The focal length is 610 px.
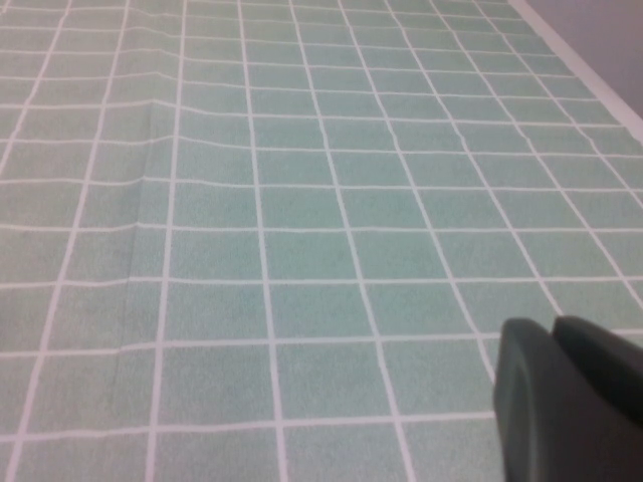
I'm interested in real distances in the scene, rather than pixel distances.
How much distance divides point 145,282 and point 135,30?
0.296m

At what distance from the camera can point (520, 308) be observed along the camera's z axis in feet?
1.035

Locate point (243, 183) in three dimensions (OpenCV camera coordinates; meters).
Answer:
(-0.046, -0.043, 0.370)

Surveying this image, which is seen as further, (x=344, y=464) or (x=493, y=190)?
(x=493, y=190)

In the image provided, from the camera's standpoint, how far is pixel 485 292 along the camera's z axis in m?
0.321

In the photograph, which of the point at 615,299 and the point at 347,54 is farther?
the point at 347,54

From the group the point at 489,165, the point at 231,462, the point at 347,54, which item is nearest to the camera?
the point at 231,462

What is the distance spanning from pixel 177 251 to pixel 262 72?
0.215 meters

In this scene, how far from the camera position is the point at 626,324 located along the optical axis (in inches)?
12.41

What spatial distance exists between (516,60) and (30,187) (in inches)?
16.39

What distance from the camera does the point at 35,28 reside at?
0.495 metres

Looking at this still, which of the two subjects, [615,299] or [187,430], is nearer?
[187,430]

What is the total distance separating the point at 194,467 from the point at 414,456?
87 mm

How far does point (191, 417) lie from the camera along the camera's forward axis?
0.248 m

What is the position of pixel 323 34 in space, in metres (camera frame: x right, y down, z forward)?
(0.003, -0.195, 0.544)

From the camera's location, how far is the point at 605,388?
3.64 inches

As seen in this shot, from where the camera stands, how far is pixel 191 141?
1.300 feet

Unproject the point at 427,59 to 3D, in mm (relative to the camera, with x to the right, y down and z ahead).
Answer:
(93, -168, 529)

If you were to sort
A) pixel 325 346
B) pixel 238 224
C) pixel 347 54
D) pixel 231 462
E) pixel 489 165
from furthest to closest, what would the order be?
pixel 347 54, pixel 489 165, pixel 238 224, pixel 325 346, pixel 231 462

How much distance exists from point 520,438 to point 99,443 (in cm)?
18.2

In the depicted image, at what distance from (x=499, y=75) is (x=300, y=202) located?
0.846ft

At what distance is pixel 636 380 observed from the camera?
0.307ft

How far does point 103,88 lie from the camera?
0.434 meters
